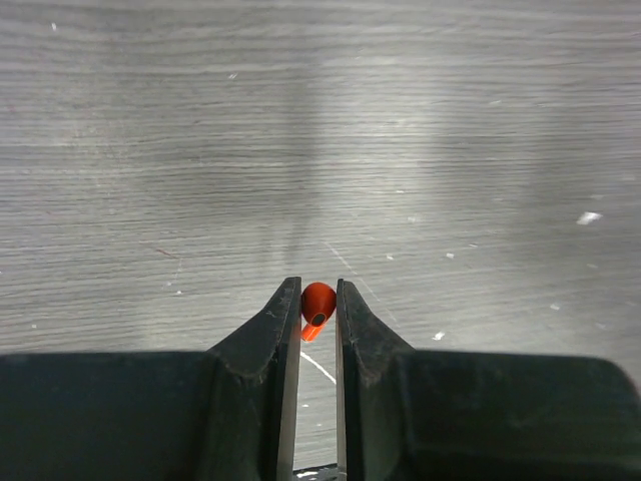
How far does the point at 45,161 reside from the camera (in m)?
0.145

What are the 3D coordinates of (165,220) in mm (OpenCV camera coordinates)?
(-66, -9, 167)

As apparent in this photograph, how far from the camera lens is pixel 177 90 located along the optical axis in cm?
14.3

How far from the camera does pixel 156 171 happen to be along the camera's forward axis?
156mm

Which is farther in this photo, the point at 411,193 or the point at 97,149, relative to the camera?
the point at 411,193

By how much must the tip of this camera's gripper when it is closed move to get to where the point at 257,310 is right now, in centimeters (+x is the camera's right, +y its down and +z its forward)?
(-3.0, 1.7, 5.0)

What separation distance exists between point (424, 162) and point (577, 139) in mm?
80

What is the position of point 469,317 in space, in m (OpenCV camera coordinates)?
(0.089, 0.045, 0.235)

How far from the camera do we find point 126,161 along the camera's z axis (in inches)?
5.97

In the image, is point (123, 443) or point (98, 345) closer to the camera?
point (123, 443)

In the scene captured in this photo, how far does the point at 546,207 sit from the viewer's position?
20.6cm

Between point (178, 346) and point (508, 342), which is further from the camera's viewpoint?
point (508, 342)

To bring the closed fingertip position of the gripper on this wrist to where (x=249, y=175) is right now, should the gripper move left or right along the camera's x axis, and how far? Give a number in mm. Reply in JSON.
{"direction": "left", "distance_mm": 27}

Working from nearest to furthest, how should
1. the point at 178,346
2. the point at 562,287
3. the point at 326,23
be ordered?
the point at 326,23, the point at 178,346, the point at 562,287

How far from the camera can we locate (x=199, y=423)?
3.5 centimetres

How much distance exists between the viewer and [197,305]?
0.191 metres

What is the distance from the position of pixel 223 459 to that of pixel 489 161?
17.9 centimetres

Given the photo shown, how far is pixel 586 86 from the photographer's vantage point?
17.7 centimetres

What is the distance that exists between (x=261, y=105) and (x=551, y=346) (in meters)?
0.248

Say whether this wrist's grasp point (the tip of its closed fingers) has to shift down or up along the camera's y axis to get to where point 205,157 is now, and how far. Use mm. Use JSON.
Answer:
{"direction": "up", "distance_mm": 51}

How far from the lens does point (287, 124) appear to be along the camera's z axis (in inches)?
6.20

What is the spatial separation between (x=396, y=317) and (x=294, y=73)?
0.140 metres

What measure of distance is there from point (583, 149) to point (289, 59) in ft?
0.497

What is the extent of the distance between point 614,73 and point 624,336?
0.196m

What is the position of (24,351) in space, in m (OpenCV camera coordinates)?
(-0.140, 0.051, 0.183)

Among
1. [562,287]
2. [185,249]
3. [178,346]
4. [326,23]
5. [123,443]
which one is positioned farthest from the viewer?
[562,287]

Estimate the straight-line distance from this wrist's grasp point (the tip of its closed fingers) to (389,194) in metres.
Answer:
0.062
